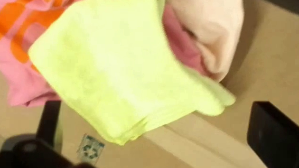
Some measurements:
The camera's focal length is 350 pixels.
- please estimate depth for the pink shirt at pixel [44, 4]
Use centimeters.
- About 34.3 cm.
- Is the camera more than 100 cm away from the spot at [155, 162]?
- No.
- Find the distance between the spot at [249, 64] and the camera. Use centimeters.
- About 38.7 cm.
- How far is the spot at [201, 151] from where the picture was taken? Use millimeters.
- About 446 mm.
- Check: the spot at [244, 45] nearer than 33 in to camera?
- Yes.
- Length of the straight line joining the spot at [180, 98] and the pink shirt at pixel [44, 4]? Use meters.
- About 0.167 m.
